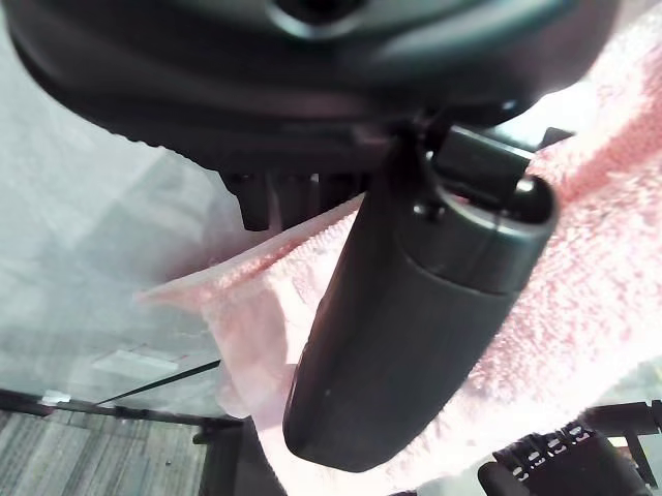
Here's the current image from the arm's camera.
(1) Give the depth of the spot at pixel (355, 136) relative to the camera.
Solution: 56 mm.
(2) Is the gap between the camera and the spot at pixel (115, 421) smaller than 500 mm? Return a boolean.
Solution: False
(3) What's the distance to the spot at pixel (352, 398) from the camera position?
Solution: 70 mm.
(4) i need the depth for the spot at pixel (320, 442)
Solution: 82 mm.
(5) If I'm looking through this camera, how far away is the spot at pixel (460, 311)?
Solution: 53 mm.
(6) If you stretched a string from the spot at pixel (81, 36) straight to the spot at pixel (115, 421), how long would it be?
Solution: 948 mm.
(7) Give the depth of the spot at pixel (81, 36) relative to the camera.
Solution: 43 mm.
